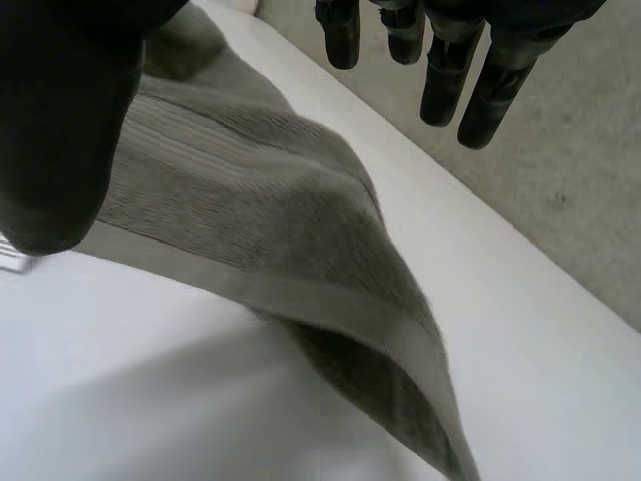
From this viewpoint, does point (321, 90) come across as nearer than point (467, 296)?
No

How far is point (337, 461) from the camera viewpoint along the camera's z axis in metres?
0.193

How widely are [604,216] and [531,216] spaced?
0.094m

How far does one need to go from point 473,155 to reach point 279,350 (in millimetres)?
554

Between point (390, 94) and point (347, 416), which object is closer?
point (347, 416)

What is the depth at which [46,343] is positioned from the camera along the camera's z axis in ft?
0.586

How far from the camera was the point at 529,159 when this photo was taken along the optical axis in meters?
0.603

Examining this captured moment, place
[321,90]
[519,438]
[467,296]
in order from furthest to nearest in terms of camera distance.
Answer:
[321,90] > [467,296] > [519,438]

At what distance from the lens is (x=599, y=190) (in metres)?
0.551

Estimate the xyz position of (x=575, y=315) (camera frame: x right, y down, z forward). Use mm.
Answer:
(332, 100, 503)

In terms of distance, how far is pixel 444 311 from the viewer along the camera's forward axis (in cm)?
40.4

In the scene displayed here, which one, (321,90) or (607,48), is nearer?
(607,48)

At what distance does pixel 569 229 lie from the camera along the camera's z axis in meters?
0.582

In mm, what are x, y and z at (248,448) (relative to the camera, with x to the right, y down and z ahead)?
(-31, 97, 181)

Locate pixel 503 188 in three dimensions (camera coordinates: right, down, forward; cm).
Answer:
(30.1, -7.8, 63.5)

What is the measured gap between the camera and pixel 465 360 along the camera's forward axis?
0.364 meters

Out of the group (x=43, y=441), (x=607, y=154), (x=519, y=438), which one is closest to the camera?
(x=43, y=441)

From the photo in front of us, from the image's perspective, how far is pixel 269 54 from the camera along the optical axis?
0.746 m

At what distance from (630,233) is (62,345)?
2.145ft

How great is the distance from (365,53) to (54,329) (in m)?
0.736

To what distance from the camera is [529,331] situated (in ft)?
1.424

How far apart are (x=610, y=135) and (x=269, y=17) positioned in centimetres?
73.8

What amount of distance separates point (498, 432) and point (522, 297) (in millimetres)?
212
